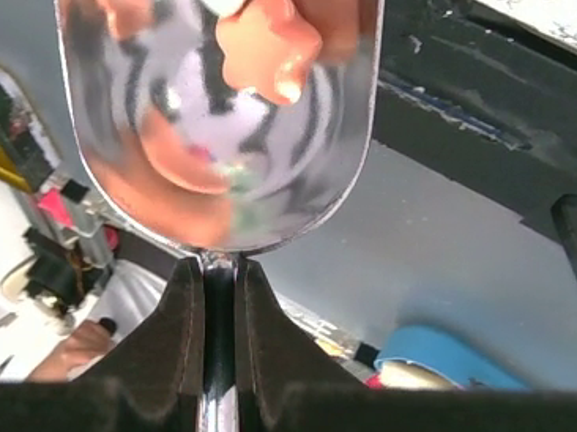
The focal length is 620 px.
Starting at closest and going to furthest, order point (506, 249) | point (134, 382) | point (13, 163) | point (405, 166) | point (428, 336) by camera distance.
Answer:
1. point (134, 382)
2. point (405, 166)
3. point (506, 249)
4. point (428, 336)
5. point (13, 163)

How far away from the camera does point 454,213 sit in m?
0.433

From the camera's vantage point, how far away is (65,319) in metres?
1.033

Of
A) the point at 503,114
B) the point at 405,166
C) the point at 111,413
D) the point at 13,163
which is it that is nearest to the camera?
the point at 111,413

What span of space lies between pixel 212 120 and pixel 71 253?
0.926 m

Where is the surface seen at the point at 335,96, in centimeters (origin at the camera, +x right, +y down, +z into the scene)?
(0.9, -2.4, 12.6)

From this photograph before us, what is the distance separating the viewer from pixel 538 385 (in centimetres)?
61.2

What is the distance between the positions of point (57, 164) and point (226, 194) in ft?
2.139

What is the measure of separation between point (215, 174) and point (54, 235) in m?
0.937

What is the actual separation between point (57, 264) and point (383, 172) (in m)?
0.742

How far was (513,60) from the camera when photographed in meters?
0.303

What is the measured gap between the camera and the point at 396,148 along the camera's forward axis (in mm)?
400

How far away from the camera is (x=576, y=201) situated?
365mm

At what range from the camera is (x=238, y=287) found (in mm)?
121

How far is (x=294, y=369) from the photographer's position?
8.4 cm

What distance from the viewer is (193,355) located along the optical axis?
0.088 metres

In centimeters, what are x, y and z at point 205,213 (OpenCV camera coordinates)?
(-1.7, -0.1, 12.7)

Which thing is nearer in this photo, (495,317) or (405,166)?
(405,166)

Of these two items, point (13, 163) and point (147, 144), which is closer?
point (147, 144)

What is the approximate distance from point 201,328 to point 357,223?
1.364 feet

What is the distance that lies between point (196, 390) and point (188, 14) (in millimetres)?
74

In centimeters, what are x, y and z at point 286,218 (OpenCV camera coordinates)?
(-0.1, 0.0, 13.0)

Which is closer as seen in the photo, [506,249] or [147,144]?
[147,144]
